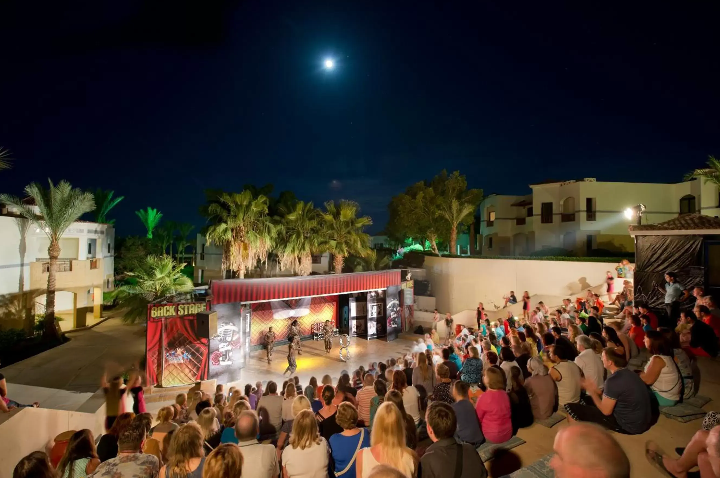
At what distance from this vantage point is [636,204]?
84.9ft

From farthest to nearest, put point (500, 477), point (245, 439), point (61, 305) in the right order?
point (61, 305)
point (500, 477)
point (245, 439)

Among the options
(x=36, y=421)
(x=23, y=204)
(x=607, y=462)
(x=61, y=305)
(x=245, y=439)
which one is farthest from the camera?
(x=61, y=305)

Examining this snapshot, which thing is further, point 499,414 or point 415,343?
point 415,343

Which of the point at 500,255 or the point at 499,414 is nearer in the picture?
the point at 499,414

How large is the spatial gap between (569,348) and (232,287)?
11099 millimetres

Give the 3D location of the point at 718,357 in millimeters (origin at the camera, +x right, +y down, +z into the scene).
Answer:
(7105, 2346, 6669)

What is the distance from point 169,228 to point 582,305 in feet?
136

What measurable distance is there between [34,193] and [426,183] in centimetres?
2780

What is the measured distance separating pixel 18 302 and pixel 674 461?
2333 cm

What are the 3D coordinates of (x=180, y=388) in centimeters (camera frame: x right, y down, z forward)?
(-586, 490, 1069)

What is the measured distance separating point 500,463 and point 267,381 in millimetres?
10217

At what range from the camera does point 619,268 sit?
1501cm

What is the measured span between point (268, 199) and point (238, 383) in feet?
28.2

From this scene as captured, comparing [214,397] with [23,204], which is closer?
[214,397]

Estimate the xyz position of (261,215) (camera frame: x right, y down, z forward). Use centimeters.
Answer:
(-468, -112, 1553)

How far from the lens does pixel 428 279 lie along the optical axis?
26046 millimetres

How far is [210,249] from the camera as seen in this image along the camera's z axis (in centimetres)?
2969

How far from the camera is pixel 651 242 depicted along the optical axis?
1125 centimetres

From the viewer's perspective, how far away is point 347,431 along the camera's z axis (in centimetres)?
332

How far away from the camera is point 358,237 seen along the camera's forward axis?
18.4 m

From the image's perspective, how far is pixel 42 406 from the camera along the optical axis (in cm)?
774

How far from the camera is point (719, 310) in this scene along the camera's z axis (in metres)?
7.29
